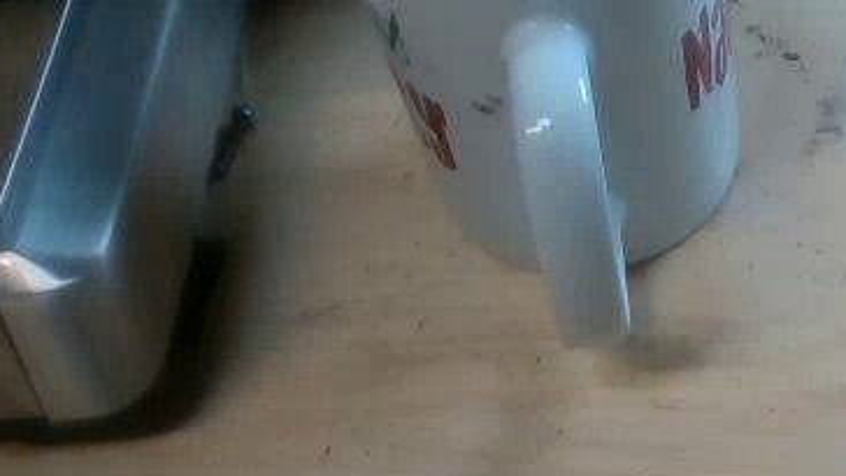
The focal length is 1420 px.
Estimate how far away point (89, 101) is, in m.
0.340
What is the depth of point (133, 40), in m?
0.352
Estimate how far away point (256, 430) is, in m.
0.349
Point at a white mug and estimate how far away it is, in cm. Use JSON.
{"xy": [542, 31], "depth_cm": 28.7}
